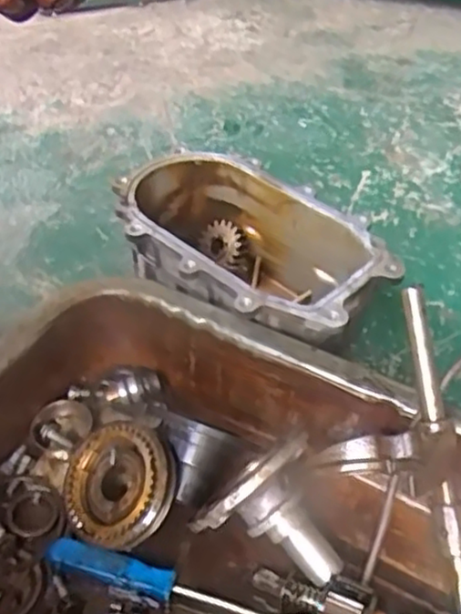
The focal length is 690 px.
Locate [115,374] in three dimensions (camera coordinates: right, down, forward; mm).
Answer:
(-106, 62, 634)

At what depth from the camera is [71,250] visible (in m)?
0.770

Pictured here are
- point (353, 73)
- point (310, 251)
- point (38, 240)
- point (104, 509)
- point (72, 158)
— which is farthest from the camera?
point (353, 73)

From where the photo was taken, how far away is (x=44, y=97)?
100.9cm

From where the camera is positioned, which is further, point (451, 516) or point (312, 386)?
point (312, 386)

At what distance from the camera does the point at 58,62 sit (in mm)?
1093

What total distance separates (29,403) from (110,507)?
4.83 inches

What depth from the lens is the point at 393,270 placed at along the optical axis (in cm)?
57.8

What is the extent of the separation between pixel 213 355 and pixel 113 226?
11.60 inches

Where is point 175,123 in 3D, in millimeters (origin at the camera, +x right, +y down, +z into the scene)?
(-79, -263, 979)

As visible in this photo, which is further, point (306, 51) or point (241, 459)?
point (306, 51)

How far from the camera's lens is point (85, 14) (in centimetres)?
123.7

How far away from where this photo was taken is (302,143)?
960 millimetres

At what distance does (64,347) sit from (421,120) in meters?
0.654

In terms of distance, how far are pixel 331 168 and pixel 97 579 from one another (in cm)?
59.8

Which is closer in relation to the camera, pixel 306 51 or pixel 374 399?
pixel 374 399

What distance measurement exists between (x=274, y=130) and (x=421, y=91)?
251 millimetres

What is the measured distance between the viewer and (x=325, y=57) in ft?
3.760

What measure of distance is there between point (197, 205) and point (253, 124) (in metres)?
0.306

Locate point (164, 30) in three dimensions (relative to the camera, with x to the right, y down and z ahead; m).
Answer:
(-0.120, -0.503, 1.237)

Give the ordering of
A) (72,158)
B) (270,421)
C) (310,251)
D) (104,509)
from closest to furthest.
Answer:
(104,509) < (270,421) < (310,251) < (72,158)

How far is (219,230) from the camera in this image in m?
0.715

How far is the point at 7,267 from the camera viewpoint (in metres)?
0.759
